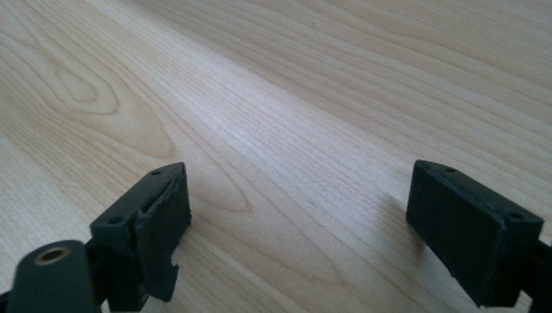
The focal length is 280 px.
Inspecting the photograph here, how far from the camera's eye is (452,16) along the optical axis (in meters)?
0.16

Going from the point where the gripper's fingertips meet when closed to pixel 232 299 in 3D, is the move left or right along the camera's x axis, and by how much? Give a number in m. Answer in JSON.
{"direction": "left", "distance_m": 0.023}

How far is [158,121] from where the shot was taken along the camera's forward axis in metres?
0.12

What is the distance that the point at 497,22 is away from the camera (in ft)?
0.51

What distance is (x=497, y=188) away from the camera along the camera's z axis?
0.11 m

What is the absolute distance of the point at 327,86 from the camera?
133mm

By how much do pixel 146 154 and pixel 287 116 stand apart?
0.06 metres

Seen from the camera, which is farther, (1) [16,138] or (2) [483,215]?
(1) [16,138]

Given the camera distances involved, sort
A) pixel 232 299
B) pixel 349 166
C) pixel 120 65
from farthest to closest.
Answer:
pixel 120 65 → pixel 349 166 → pixel 232 299

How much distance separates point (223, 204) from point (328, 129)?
54mm

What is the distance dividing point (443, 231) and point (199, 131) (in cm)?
9.5

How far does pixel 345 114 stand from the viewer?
4.95 inches

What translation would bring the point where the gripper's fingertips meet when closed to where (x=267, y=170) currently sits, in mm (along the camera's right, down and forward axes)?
(-12, -1, 1)

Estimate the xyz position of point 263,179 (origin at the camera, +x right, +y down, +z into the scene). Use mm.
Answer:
(-5, 9, 111)

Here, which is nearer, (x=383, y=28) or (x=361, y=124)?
(x=361, y=124)

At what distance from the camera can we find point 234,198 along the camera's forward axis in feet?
0.35

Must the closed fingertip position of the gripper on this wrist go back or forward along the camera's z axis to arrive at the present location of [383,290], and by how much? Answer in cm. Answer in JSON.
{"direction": "back", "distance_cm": 1.9}

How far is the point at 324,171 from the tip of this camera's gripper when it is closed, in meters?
0.01

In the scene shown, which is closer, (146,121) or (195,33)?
(146,121)

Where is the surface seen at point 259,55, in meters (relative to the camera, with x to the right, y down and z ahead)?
(-0.008, -0.051, 0.143)

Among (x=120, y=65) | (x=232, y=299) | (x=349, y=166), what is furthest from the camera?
(x=120, y=65)

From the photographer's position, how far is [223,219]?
0.10m

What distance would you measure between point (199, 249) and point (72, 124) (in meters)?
0.08

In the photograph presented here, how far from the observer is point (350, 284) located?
94mm

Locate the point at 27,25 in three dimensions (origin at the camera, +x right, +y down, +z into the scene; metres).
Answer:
(-0.135, -0.071, 0.154)

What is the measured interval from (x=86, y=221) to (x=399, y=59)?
6.11 inches
